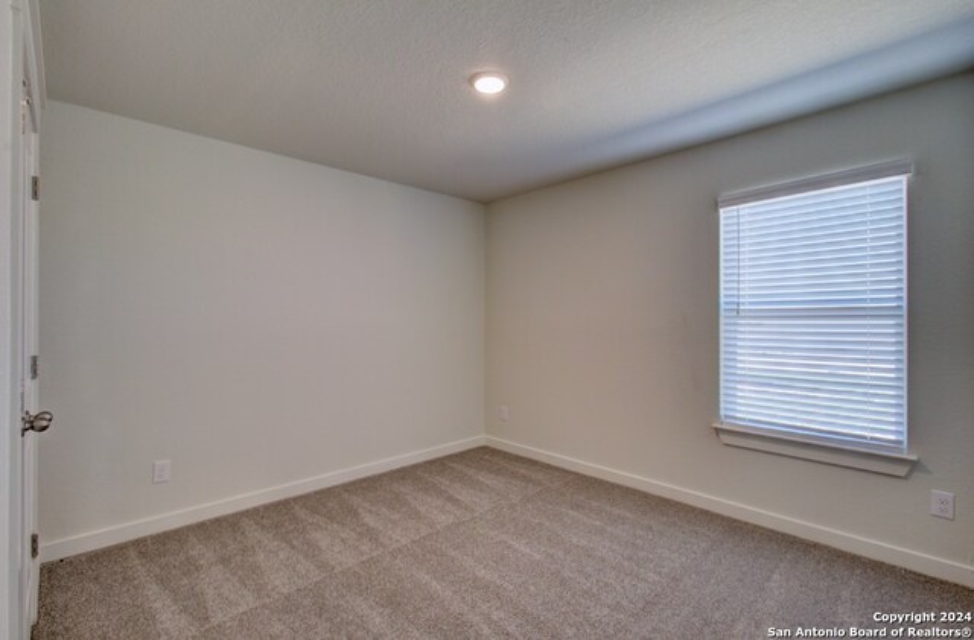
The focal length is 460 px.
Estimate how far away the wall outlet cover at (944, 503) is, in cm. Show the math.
Opposite edges: (942, 490), (942, 518)
Real size ≈ 13.6 cm
Apparent size = 518 - 490 = 28 px
Distance = focal length * real size / apparent size = 460 * 13.6 / 28 = 223.4 cm
